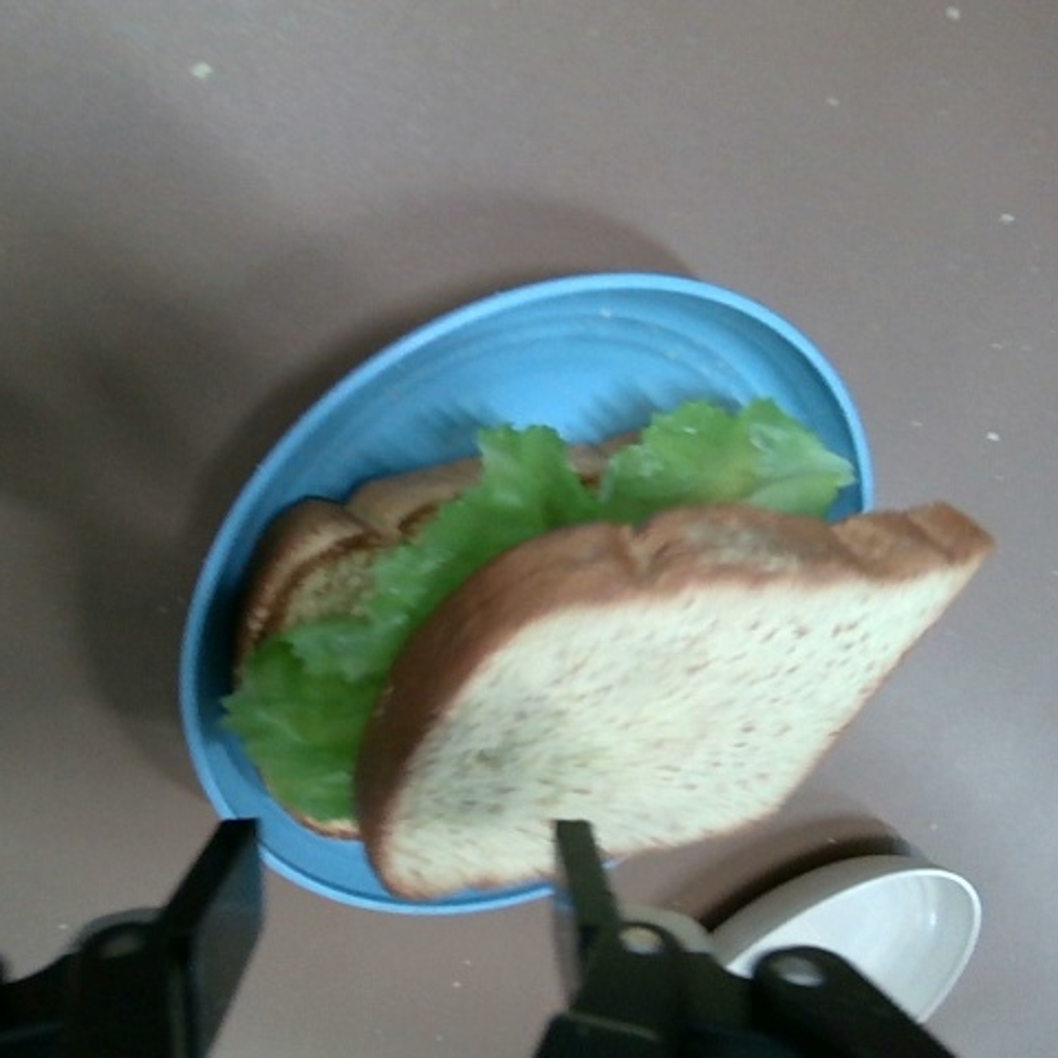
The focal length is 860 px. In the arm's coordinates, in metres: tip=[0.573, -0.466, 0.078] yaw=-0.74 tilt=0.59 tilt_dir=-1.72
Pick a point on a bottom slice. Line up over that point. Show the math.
Bottom slice: pixel (309, 563)
Spot straight below the gripper: (402, 854)
Gap right in the picture ≈ -0.002 m
Gap up in the picture ≈ 0.033 m
Picture right, in the arm's axes = (cos(yaw), sin(yaw)) = (cos(-0.74), sin(-0.74)) = (0.738, -0.674)
Picture up, in the arm's axes = (-sin(yaw), cos(yaw)) = (0.674, 0.738)
Move = gap right × picture right + gap up × picture up = -0.002 × (0.738, -0.674) + 0.033 × (0.674, 0.738) = (0.021, 0.026) m
Target = tip + move = (0.573, -0.466) + (0.021, 0.026) = (0.594, -0.440) m
Length of the move = √(0.021² + 0.026²) = 0.033 m
Lined up before the move (within 0.02 m)? 0.033 ≥ 0.02, so no
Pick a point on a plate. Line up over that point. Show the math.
Plate: pixel (629, 364)
Spot straight below the gripper: (402, 854)
Gap right in the picture ≈ 0.087 m
Gap up in the picture ≈ 0.060 m
Picture right, in the arm's axes = (cos(yaw), sin(yaw)) = (cos(-0.74), sin(-0.74)) = (0.738, -0.674)
Picture up, in the arm's axes = (-sin(yaw), cos(yaw)) = (0.674, 0.738)
Move = gap right × picture right + gap up × picture up = 0.087 × (0.738, -0.674) + 0.060 × (0.674, 0.738) = (0.105, -0.014) m
Target = tip + move = (0.573, -0.466) + (0.105, -0.014) = (0.678, -0.480) m
Length of the move = √(0.105² + (-0.014)²) = 0.106 m
Lined up before the move (within 0.02 m)? 0.106 ≥ 0.02, so no
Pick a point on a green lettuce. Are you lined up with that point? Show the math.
Green lettuce: pixel (408, 596)
Spot straight below the gripper: (402, 854)
Gap right in the picture ≈ 0.012 m
Gap up in the picture ≈ 0.040 m
Picture right, in the arm's axes = (cos(yaw), sin(yaw)) = (cos(-0.74), sin(-0.74)) = (0.738, -0.674)
Picture up, in the arm's axes = (-sin(yaw), cos(yaw)) = (0.674, 0.738)
Move = gap right × picture right + gap up × picture up = 0.012 × (0.738, -0.674) + 0.040 × (0.674, 0.738) = (0.036, 0.021) m
Target = tip + move = (0.573, -0.466) + (0.036, 0.021) = (0.609, -0.445) m
Length of the move = √(0.036² + 0.021²) = 0.042 m
Lined up (within 0.02 m)? 0.042 ≥ 0.02, so no
